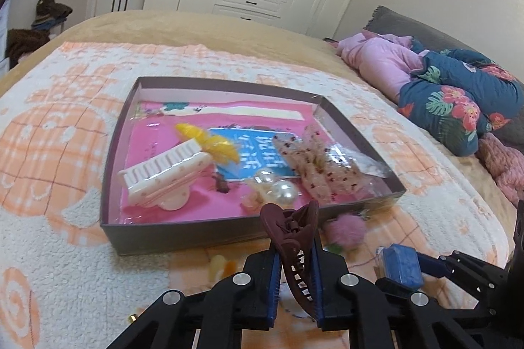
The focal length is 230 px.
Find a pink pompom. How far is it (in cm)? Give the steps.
Pixel: (347, 230)
Edges: (339, 215), (352, 248)
Span in the image = √((352 − 339)² + (248 − 215)²) = 35 px
True span ≈ 3.1 cm
Depth = focal length × true span / span in the image = 230 × 3.1 / 35 = 20.4 cm
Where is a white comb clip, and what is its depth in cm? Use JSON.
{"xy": [160, 180], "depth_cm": 14.4}
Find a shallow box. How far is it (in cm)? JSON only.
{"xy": [158, 103], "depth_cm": 25.7}
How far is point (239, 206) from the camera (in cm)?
19.7
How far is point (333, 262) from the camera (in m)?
0.09
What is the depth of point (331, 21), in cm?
239.0
